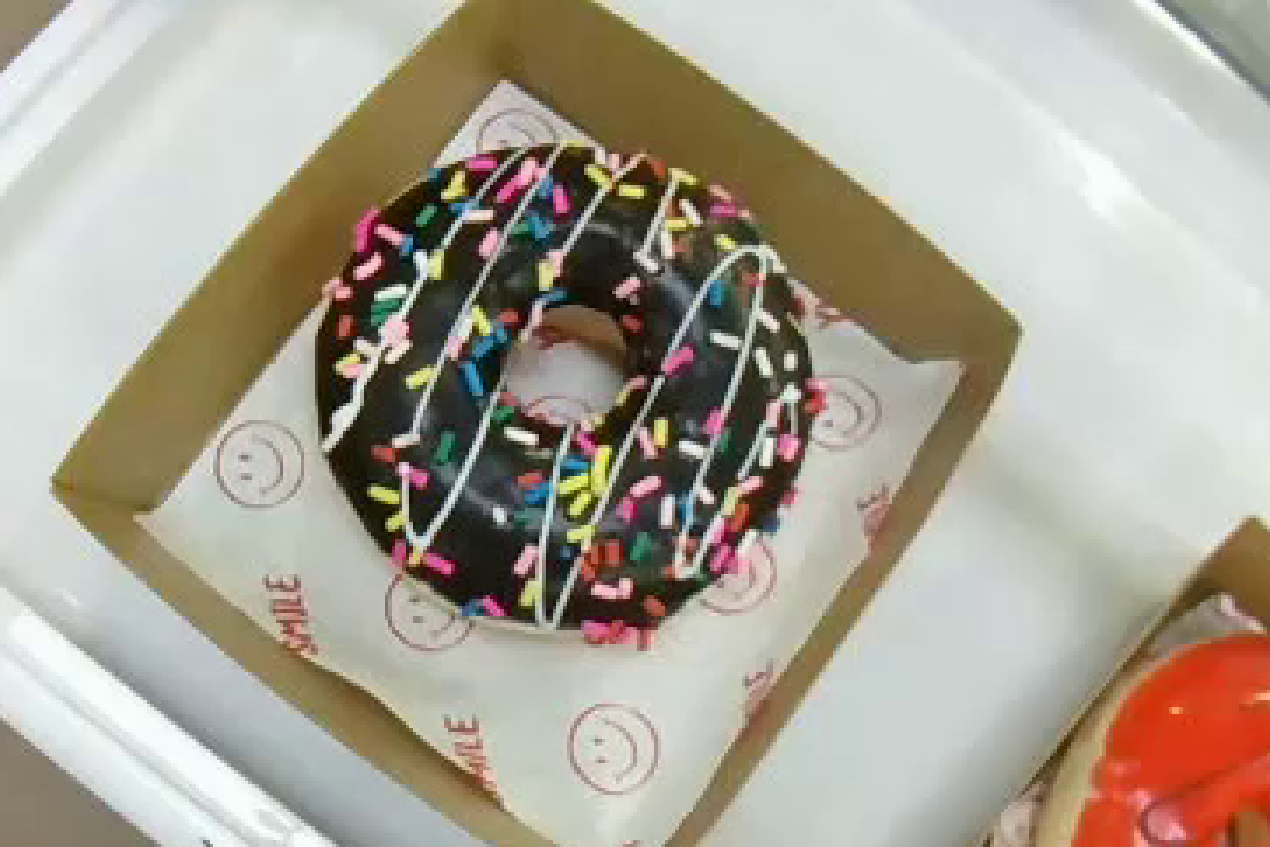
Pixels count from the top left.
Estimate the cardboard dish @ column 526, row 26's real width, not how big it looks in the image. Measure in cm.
Close to 13.2 centimeters.
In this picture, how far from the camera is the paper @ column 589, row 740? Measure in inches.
Maybe 9.1 inches.
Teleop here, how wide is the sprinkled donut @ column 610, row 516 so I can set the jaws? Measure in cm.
8.8 centimeters, roughly.
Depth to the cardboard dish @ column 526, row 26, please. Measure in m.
Roughly 0.243 meters from the viewpoint.
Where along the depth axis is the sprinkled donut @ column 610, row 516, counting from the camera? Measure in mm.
Roughly 216 millimeters.
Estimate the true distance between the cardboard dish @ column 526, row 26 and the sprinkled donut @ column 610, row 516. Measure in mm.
My estimate is 106 millimeters.
